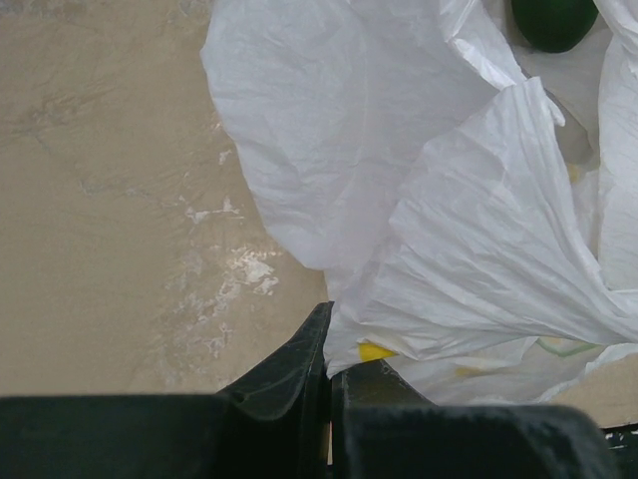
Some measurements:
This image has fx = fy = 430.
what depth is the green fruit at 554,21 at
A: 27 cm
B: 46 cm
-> A
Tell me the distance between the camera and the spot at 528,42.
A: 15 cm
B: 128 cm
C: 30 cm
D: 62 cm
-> C
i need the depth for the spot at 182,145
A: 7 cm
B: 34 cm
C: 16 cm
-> B
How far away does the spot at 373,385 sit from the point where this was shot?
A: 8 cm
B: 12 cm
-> A
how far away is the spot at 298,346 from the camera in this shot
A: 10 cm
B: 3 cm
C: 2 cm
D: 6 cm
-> A
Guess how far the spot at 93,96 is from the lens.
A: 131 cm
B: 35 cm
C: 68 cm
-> B
